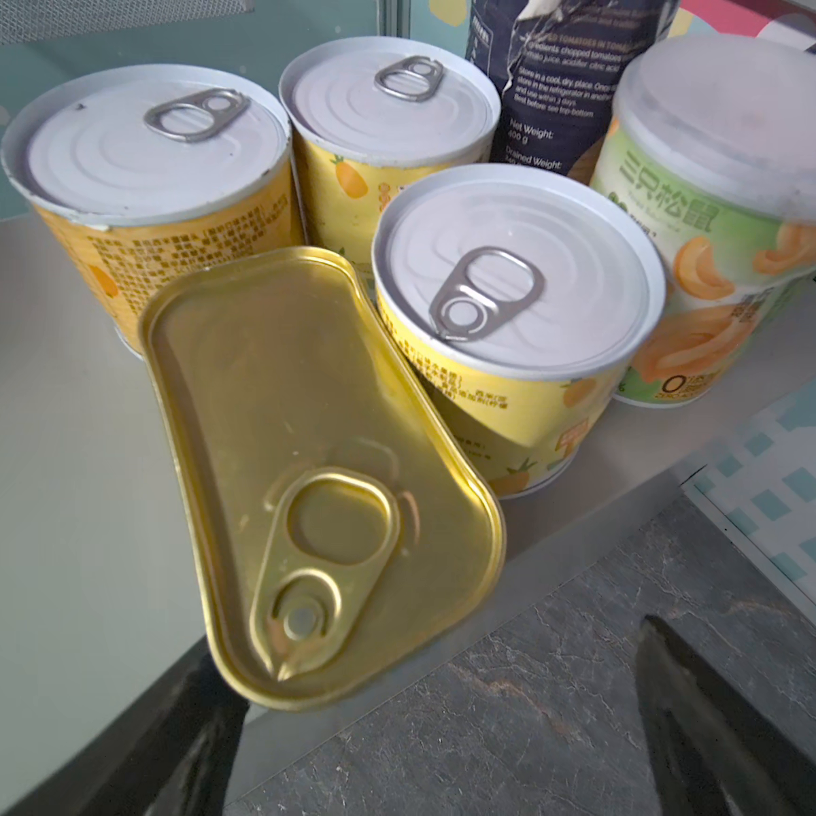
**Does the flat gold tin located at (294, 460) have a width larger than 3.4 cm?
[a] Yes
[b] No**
[a]

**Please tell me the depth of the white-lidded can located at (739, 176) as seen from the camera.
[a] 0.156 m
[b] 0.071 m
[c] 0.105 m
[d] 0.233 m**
[c]

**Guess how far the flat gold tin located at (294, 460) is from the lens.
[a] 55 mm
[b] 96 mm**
[b]

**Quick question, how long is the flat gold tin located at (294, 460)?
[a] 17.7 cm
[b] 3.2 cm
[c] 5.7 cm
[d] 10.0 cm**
[d]

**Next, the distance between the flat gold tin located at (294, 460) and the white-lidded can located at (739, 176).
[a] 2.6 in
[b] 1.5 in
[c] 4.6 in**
[c]

